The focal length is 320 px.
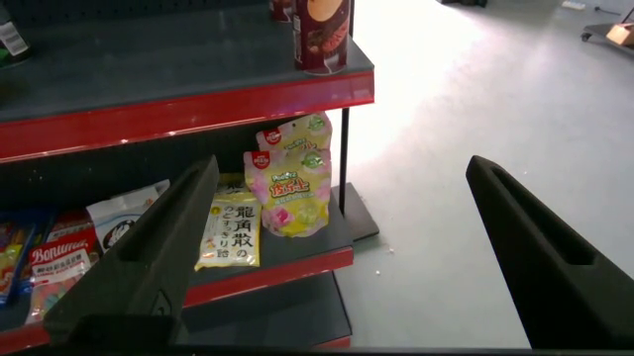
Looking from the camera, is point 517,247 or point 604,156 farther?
point 604,156

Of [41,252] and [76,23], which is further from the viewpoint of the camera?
[41,252]

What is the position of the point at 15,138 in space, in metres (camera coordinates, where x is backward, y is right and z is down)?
(-0.340, -0.317, -0.044)

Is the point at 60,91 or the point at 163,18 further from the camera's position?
the point at 163,18

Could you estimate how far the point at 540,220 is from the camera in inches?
3.60

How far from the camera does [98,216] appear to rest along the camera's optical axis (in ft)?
2.344

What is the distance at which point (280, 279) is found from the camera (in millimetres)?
694

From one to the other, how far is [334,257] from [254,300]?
1.536 ft

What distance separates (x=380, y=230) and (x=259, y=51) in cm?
112.9

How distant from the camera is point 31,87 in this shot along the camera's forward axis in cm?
38.3

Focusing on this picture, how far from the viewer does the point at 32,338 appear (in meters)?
0.620

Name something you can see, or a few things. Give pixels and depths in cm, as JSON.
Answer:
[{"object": "green-and-pink candy bag", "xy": [292, 178], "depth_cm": 64.4}, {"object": "pale floor", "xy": [475, 118], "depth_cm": 196.9}]

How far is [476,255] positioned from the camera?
1.367 meters

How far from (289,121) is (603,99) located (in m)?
2.485

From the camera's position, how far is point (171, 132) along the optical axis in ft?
1.222

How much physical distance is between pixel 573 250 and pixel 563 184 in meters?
1.990

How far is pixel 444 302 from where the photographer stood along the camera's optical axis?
48.83 inches

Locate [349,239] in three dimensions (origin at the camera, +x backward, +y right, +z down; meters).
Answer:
(-0.735, 0.078, 0.137)
